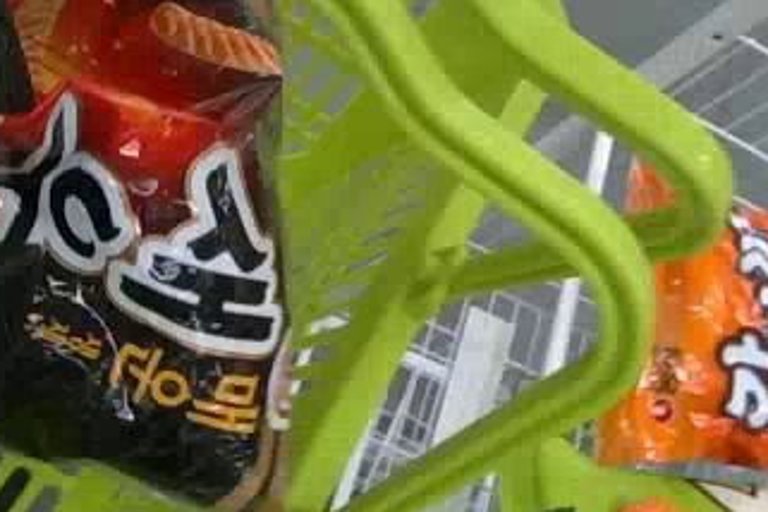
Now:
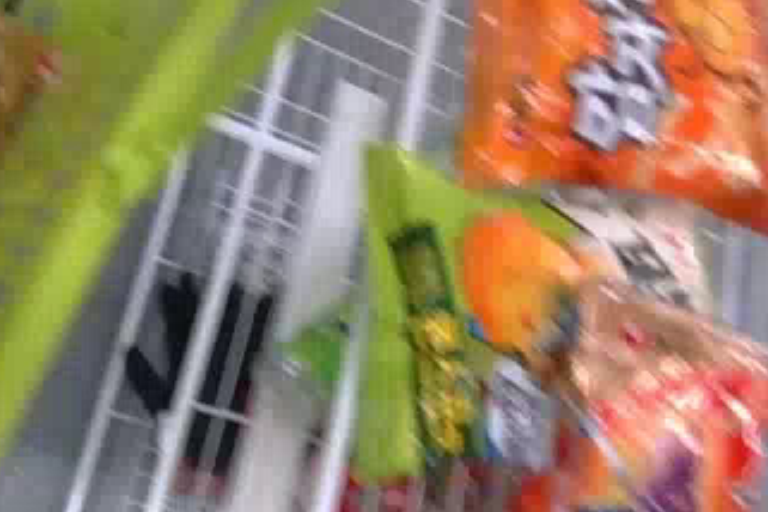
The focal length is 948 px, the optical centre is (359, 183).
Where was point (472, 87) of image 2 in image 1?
hidden
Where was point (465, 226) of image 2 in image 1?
[606, 510]
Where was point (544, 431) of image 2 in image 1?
out of view
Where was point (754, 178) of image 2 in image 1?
out of view
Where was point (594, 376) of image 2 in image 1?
out of view
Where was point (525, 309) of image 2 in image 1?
out of view
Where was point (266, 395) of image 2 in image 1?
out of view
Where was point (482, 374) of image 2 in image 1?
out of view
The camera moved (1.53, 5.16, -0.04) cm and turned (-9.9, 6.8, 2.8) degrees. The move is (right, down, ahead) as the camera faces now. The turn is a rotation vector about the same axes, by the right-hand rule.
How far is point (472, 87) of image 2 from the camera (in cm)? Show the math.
Match in image 1: hidden, so can't triangulate
Depth by eye ≈ 54.2 cm
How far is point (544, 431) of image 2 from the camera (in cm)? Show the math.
Match in image 1: out of view, so can't triangulate
Depth by eye ≈ 45.0 cm
